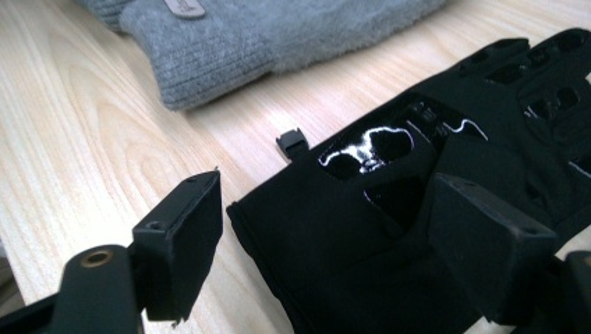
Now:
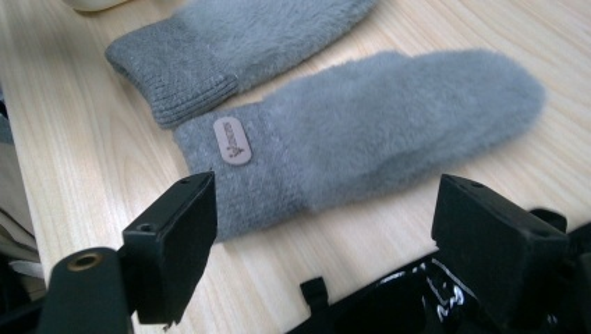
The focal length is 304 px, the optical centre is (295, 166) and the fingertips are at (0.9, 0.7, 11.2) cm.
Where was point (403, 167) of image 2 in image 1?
[364, 11]
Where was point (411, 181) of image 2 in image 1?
[375, 32]
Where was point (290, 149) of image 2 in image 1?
[246, 8]
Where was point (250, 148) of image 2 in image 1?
[203, 8]
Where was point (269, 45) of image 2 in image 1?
out of view
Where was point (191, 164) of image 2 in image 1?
[140, 27]
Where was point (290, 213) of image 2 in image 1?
[254, 64]
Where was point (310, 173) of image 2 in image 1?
[269, 21]
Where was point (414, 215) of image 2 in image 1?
[386, 71]
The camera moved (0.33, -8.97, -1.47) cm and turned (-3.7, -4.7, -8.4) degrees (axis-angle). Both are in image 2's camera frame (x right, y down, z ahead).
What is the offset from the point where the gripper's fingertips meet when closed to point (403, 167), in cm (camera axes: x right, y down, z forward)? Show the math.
Same point in image 1: (364, 11)
Lens distortion: small
With the camera's turn undone = (364, 11) rotated by (3.7, 4.7, 8.4) degrees = (419, -4)
Disparity in y = -4 - 167 = -171 px
Pixels from centre = -4 - 166 = -170 px
Depth = (focal length × move down - pixels from centre × move ahead) / disparity = (304 × (-8.97) - (-170) × (-1.47)) / (-171) = (-2726.88 - 249.9) / (-171) = -2976.78 / (-171) = 17.4 cm
Right of the camera = (x - centre x) × depth / focal length = (403 - 295) × 17.4 / 304 = 6.2 cm
Down from the camera = (y - centre y) × depth / focal length = (167 - 166) × 17.4 / 304 = 0.1 cm
Offset = (right, down, depth) - fingertips = (6.2, 0.1, 17.4) - (0.9, 0.7, 11.2) = (5.3, -0.6, 6.2) cm
Between the fingers? no
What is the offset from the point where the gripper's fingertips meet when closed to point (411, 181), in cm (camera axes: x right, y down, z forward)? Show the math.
Same point in image 1: (375, 32)
Lens distortion: small
With the camera's turn undone = (375, 32) rotated by (3.7, 4.7, 8.4) degrees = (427, 20)
Disparity in y = 20 - 181 = -161 px
Pixels from centre = 20 - 166 = -146 px
Depth = (focal length × move down - pixels from centre × move ahead) / disparity = (304 × (-8.97) - (-146) × (-1.47)) / (-161) = (-2726.88 - 214.62) / (-161) = -2941.5 / (-161) = 18.3 cm
Right of the camera = (x - centre x) × depth / focal length = (411 - 295) × 18.3 / 304 = 7.0 cm
Down from the camera = (y - centre y) × depth / focal length = (181 - 166) × 18.3 / 304 = 0.9 cm
Offset = (right, down, depth) - fingertips = (7.0, 0.9, 18.3) - (0.9, 0.7, 11.2) = (6.1, 0.2, 7.1) cm
Between the fingers? no
